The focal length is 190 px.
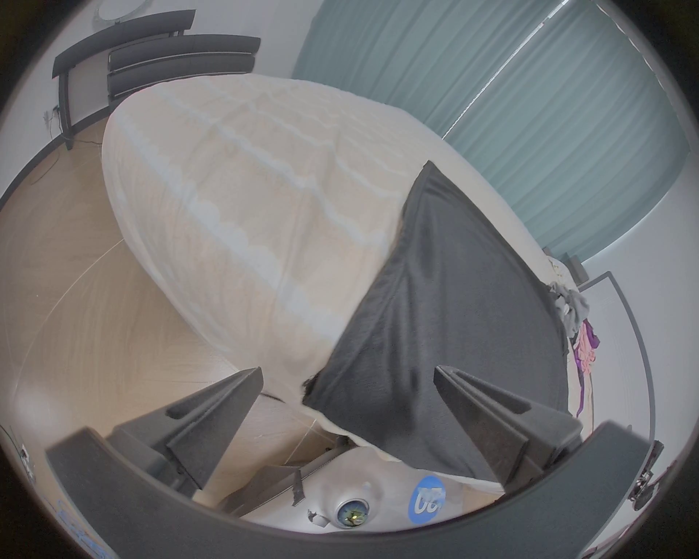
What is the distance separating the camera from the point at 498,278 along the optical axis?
0.770 feet

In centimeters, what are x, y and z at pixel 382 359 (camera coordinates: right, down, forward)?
(2.1, 5.0, 11.2)

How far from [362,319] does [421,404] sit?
0.236 feet

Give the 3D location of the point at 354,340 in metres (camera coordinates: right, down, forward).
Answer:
(0.003, 0.036, 0.108)

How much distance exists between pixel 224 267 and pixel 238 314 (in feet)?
0.095

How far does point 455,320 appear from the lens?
0.148 meters

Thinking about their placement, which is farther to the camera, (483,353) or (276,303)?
(483,353)

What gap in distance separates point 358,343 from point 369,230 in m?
0.092

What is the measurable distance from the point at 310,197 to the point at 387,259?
0.078 metres

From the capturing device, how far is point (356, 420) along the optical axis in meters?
0.098

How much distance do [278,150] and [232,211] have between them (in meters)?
0.092

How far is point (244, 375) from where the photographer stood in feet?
0.260

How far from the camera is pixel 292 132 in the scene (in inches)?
7.21

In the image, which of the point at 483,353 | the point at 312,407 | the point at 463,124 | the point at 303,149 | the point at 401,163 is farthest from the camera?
the point at 463,124

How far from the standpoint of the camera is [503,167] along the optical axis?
3.480 feet

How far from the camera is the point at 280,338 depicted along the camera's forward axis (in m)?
0.100

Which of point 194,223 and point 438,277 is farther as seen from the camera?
point 438,277

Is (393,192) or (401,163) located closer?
(393,192)

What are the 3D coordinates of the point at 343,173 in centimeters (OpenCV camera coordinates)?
(-0.6, -11.2, 18.2)

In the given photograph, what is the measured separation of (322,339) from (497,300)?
22.9 cm

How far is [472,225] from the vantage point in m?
0.283

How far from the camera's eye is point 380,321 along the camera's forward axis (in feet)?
0.393

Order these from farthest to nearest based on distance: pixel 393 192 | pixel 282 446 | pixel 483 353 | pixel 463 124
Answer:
pixel 463 124
pixel 282 446
pixel 393 192
pixel 483 353
